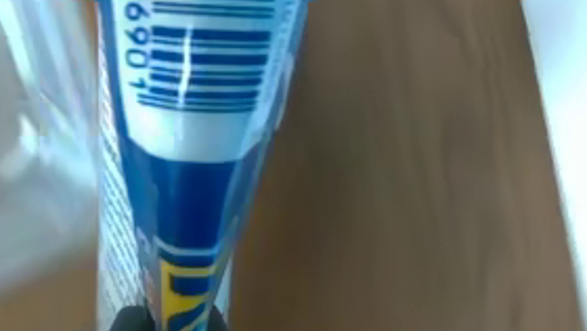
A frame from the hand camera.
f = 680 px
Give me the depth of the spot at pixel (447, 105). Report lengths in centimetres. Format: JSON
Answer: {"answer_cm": 51.6}
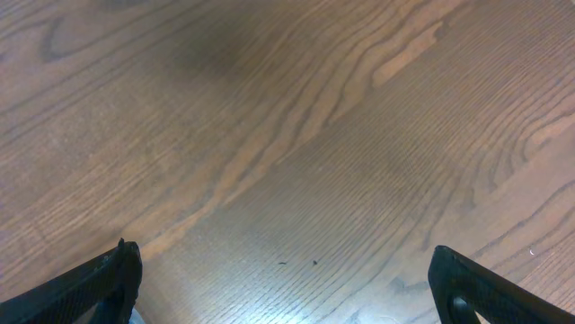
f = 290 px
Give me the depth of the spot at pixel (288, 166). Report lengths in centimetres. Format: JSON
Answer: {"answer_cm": 32.9}
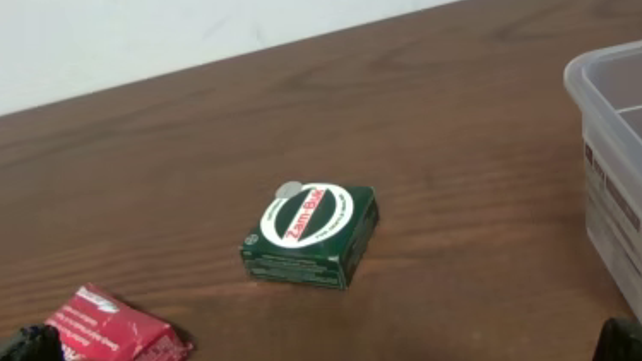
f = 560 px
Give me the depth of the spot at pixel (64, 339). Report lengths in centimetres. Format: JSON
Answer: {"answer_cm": 28.0}
